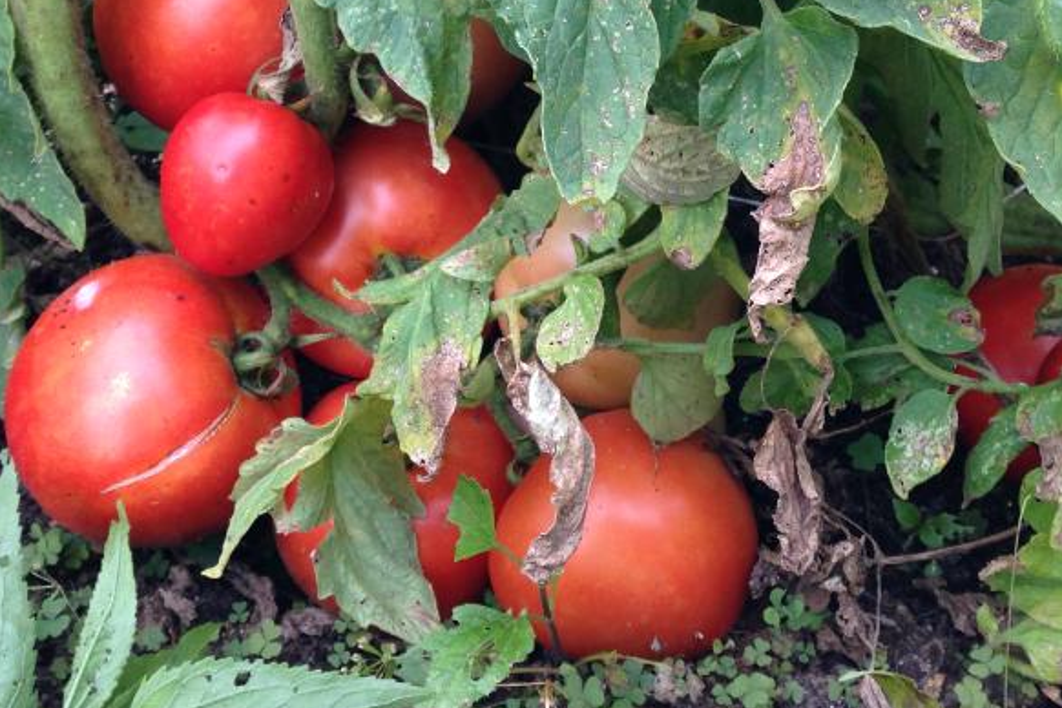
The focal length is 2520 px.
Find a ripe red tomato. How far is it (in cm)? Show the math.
Pixel: (137, 402)
Opposite edges: (97, 541), (177, 260)
Apparent span = √((177 - 97)² + (541 - 260)²) = 292 px
Physical span ≈ 8.1 cm
Distance from the camera = focal length · physical span / apparent span = 2520 · 8.1 / 292 = 69.9 cm
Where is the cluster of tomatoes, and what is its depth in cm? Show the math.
Pixel: (334, 221)
Opposite edges: (93, 10), (641, 652)
Apparent span = √((641 - 93)² + (652 - 10)²) = 844 px
Physical span ≈ 23.6 cm
Distance from the camera = focal length · physical span / apparent span = 2520 · 23.6 / 844 = 70.5 cm
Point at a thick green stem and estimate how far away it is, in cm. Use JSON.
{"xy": [307, 2], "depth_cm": 69.0}
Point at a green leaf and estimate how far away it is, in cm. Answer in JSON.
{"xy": [1059, 15], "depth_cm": 58.9}
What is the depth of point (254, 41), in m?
0.731
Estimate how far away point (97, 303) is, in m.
0.709
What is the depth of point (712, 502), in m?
0.693
